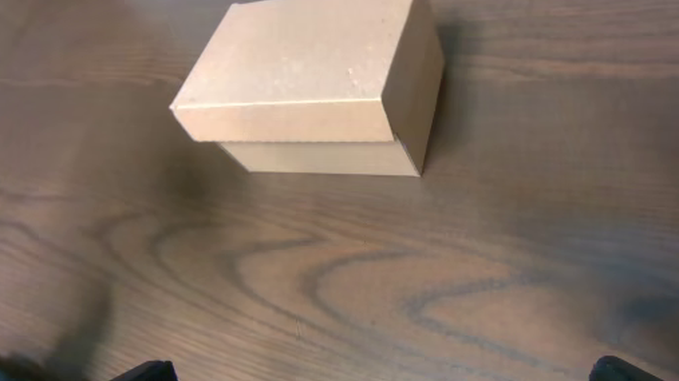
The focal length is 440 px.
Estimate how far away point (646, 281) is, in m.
0.297
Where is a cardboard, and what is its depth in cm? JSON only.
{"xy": [308, 91], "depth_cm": 32.1}
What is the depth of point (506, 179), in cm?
36.2
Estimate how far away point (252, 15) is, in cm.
40.0
